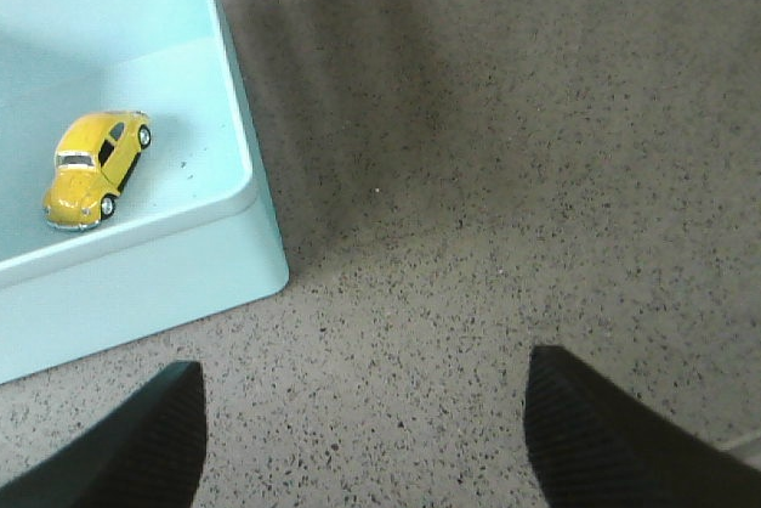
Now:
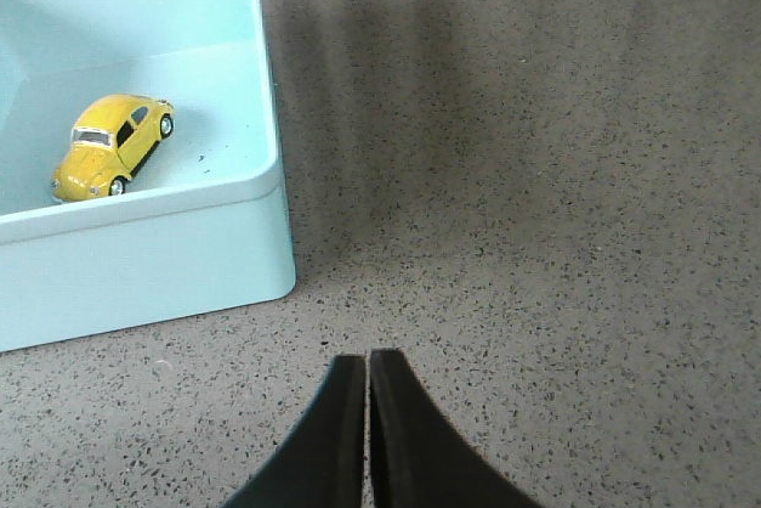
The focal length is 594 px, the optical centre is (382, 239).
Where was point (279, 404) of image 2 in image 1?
[289, 391]
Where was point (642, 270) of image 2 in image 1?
[612, 223]
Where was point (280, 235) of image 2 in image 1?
[268, 237]
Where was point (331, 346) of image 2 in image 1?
[330, 332]
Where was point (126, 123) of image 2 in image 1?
[106, 141]
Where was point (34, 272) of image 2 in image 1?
[44, 303]
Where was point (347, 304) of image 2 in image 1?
[340, 290]
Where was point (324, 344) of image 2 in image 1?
[323, 331]
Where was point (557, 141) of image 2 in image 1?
[523, 104]
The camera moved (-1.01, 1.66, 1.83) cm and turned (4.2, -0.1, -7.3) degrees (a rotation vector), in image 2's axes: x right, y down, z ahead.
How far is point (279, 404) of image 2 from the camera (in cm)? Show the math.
Match in image 1: (289, 391)
Lens distortion: small
With the camera's turn undone = (289, 391) rotated by (-4.2, 0.1, 7.3) degrees = (266, 425)
Shift in y = 425 − 404 = 21 px
Pixels from centre = 425 − 239 = 186 px
Depth = (focal length × move down − pixels from centre × move ahead) / shift = (594 × 1.66 − 186 × 1.83) / 21 = (986.04 − 340.38) / 21 = 645.66 / 21 = 30.7 cm
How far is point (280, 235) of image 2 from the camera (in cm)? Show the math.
Match in image 1: (268, 237)
Lens distortion: small
With the camera's turn undone = (268, 237) rotated by (-4.2, 0.1, 7.3) degrees = (267, 266)
Shift in y = 266 − 235 = 31 px
Pixels from centre = 266 − 239 = 27 px
Depth = (focal length × move down − pixels from centre × move ahead) / shift = (594 × 1.66 − 27 × 1.83) / 31 = (986.04 − 49.41) / 31 = 936.63 / 31 = 30.2 cm
